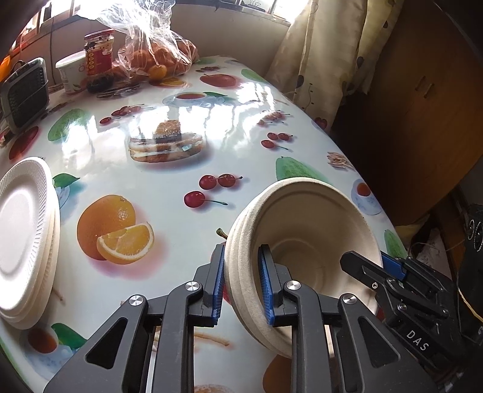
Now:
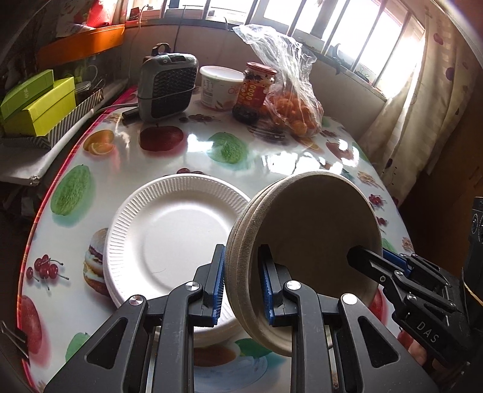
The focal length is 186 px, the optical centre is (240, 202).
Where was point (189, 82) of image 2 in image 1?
[39, 82]
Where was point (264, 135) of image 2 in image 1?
[114, 94]
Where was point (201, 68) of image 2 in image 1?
[58, 62]
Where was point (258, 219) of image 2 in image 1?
moved
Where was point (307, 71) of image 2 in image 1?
[167, 16]
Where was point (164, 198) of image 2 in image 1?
[4, 193]
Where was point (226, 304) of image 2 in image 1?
[21, 278]
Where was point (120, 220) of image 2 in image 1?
out of view
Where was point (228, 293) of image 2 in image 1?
on the gripper
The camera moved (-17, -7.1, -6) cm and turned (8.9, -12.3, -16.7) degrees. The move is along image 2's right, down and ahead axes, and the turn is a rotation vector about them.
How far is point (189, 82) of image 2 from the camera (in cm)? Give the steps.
Same point in image 1: (39, 82)
Lens distortion: too large to triangulate
Depth ≈ 28.9 cm
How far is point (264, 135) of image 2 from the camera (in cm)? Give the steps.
Same point in image 1: (114, 94)
Lens distortion: too large to triangulate
Depth ≈ 37.8 cm
